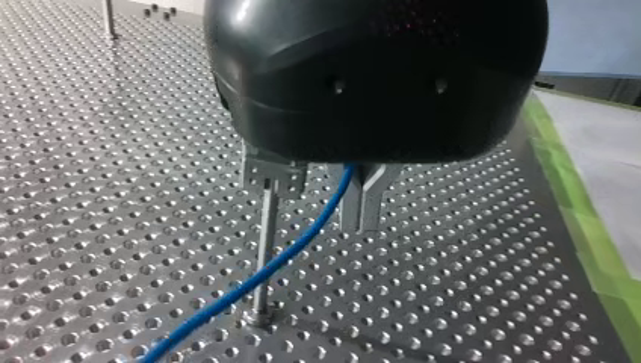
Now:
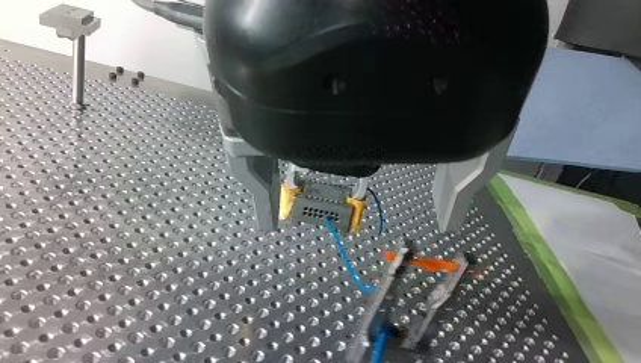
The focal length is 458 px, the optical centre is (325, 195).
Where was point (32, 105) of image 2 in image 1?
[71, 37]
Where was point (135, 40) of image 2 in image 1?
out of view
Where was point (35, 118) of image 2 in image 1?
[72, 47]
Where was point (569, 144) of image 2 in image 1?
[620, 56]
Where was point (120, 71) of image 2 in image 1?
[154, 8]
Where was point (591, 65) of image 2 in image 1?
out of view
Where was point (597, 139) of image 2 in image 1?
out of view
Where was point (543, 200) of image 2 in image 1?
[580, 114]
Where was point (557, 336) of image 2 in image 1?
[546, 229]
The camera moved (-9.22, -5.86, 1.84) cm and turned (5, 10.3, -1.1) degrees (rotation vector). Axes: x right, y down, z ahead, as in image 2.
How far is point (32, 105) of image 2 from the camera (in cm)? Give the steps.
In image 1: (71, 37)
Lens distortion: small
With the camera's turn undone = (71, 37) rotated by (-5, -10.3, 1.1) degrees = (-37, 58)
Shift in x = -37 - 32 = -69 px
Pixels from centre = -37 - 325 = -362 px
Depth = (focal length × move right - pixels from centre × move ahead) / shift = (458 × (-9.22) - (-362) × 1.84) / (-69) = (-4222.76 - (-666.08)) / (-69) = -3556.68 / (-69) = 51.5 cm
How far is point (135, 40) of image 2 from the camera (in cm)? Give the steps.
In image 1: out of view, so can't triangulate
Estimated depth ≈ 71.1 cm
